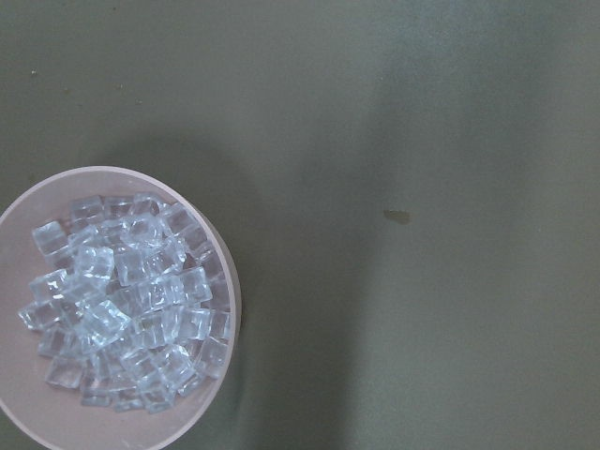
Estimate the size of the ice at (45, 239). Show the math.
Actual size ≈ 2.3 cm
Endpoints: (36, 244), (63, 231)
Size in the image = √((63 − 36)² + (244 − 231)²) = 30 px
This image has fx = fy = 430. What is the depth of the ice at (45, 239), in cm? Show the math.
Depth = focal length × actual size / size in the image = 430 × 2.3 / 30 = 33.0 cm
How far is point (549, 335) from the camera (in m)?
0.336
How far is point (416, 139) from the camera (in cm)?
35.6
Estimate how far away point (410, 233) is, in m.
0.356
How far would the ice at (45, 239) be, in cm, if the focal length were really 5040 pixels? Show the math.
Depth = focal length × actual size / size in the image = 5040 × 2.3 / 30 = 386.4 cm
